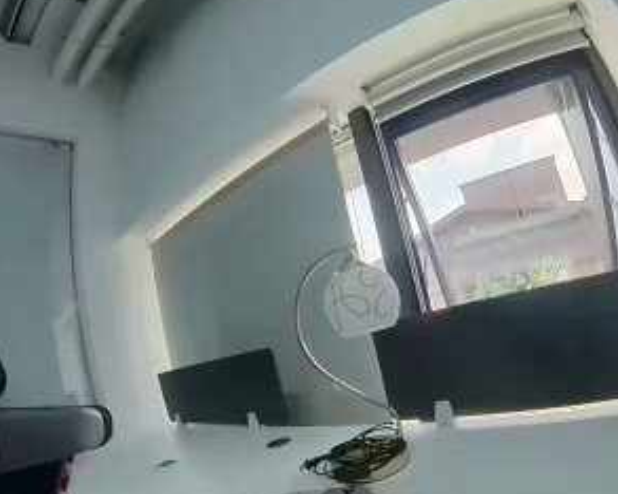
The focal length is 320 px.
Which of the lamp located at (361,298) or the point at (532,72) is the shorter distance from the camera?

The lamp located at (361,298).

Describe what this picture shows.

A tilted view of a white desk with a curved metal lamp and a coiled cord on it, dark divider panels behind, and a window looking out on a building.

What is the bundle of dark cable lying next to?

The dark cable is bundled at the base of the lamp, on the white desk.

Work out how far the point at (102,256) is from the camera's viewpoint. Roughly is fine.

160 centimetres.

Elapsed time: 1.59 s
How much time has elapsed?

1.59 s

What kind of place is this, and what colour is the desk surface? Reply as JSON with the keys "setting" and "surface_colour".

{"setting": "office", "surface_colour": "white"}

